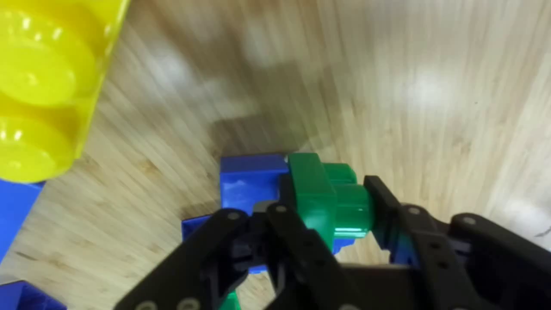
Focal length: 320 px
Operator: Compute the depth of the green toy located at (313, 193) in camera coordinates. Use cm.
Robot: 14 cm
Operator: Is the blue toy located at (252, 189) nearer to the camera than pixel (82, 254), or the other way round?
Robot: the blue toy located at (252, 189)
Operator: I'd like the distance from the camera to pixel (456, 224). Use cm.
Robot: 12 cm
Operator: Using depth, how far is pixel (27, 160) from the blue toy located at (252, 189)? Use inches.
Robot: 4 in
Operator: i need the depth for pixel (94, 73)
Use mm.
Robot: 98 mm
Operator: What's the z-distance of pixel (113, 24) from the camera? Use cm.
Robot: 10 cm
